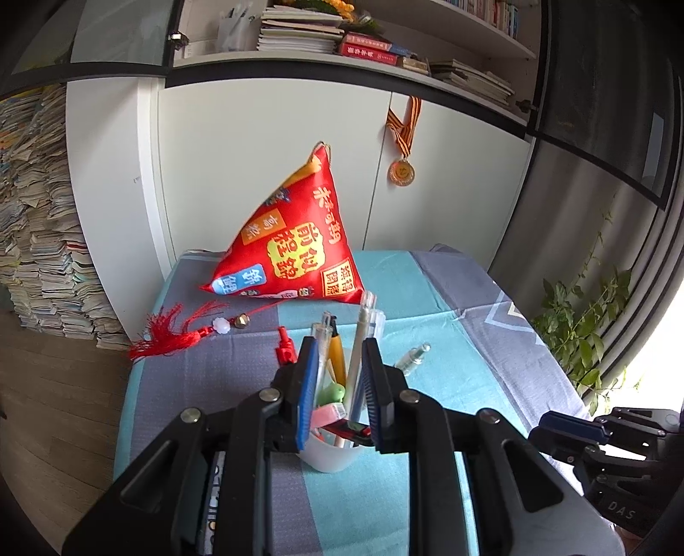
far object the point at (424,433) vs the point at (423,166): The point at (423,166).
distance camera to the point at (385,138): 54.1 centimetres.
farther one between the point at (531,461) and the point at (472,273): The point at (472,273).
the point at (237,362) range from camera: 25.5 centimetres.
real distance the point at (237,362) to the point at (424,433): 24.3 centimetres.
the point at (472,273) distance from the point at (423,166): 31.2 centimetres.
the point at (273,447) camera distance: 6.6 centimetres.
